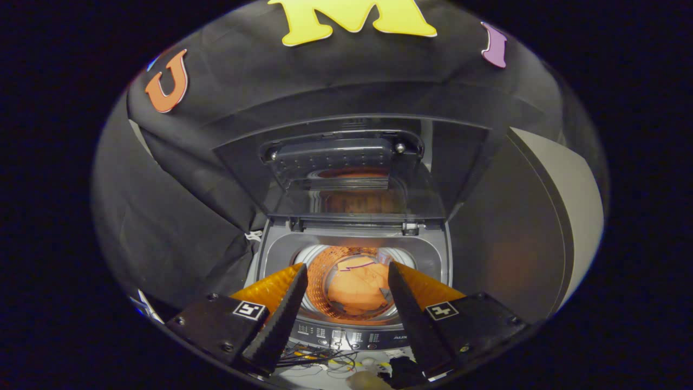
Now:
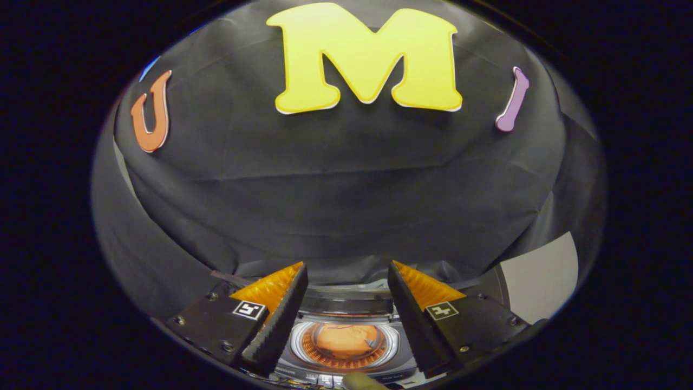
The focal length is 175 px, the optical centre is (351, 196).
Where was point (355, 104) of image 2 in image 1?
[345, 34]
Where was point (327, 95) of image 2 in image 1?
[322, 29]
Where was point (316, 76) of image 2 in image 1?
[312, 21]
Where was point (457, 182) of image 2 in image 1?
[459, 100]
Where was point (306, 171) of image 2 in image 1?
[312, 88]
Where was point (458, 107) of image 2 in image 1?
[434, 34]
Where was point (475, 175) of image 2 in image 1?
[475, 96]
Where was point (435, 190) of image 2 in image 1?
[438, 105]
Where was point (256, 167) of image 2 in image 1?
[268, 93]
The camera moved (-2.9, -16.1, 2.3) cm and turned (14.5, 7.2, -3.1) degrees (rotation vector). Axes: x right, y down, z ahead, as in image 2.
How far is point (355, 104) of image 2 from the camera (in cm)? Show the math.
Match in image 1: (345, 34)
Lens distortion: too large to triangulate
Estimated depth: about 28.6 cm
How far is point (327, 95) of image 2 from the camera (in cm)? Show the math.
Match in image 1: (322, 29)
Lens distortion: too large to triangulate
Estimated depth: about 26.7 cm
